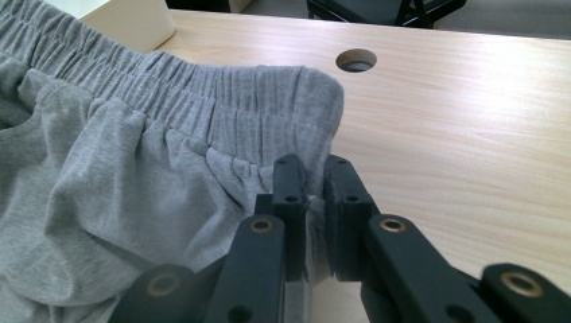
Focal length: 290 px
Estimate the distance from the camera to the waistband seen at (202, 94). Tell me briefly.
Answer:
Maybe 6.7 inches.
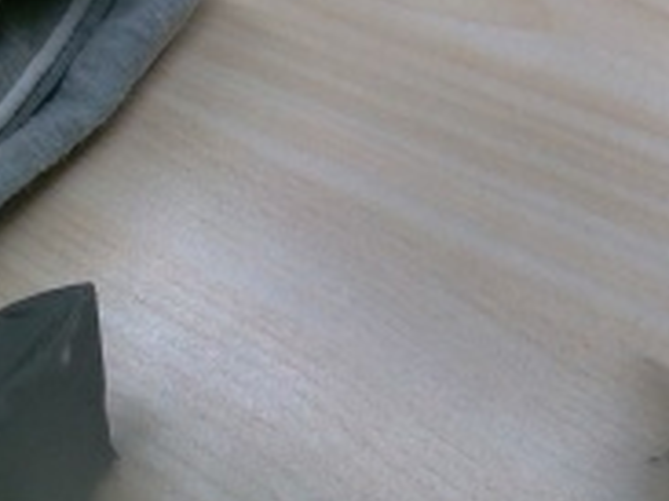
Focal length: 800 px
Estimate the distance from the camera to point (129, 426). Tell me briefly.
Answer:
Maybe 4.1 inches.
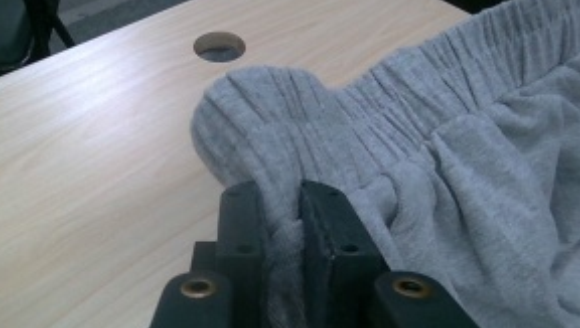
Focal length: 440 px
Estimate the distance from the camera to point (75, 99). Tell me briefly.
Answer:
Maybe 13.9 inches.
